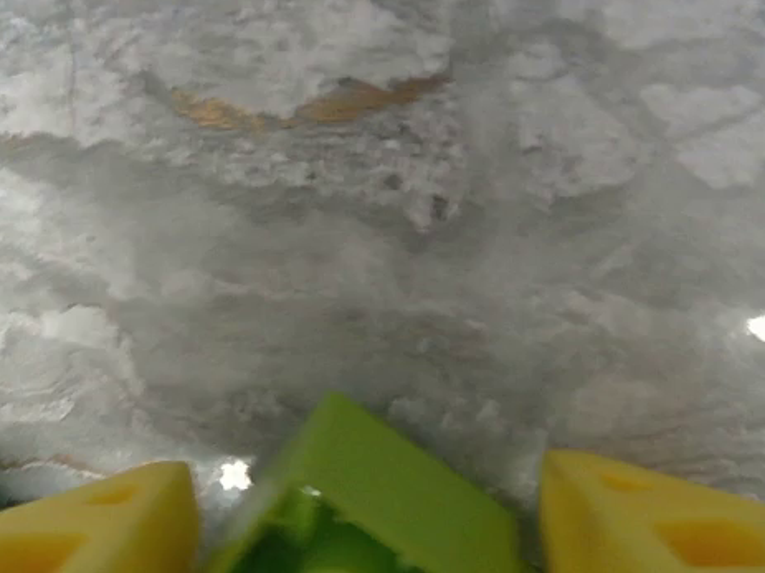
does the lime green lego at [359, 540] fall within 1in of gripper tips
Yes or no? Yes
